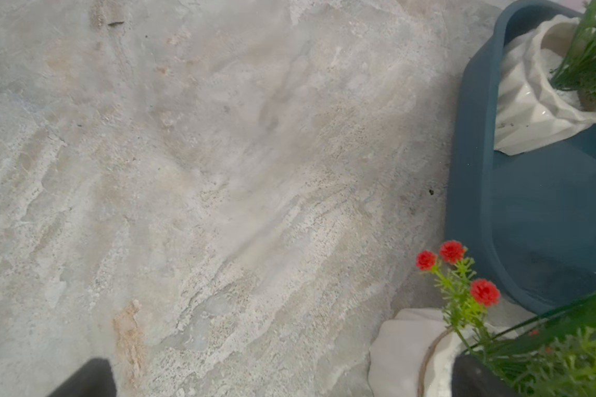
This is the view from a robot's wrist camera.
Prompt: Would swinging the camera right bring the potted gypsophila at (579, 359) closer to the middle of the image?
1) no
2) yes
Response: 2

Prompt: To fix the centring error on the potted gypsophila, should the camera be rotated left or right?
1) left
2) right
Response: 2

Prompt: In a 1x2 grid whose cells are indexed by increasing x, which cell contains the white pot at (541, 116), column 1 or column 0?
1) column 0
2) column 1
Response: 2

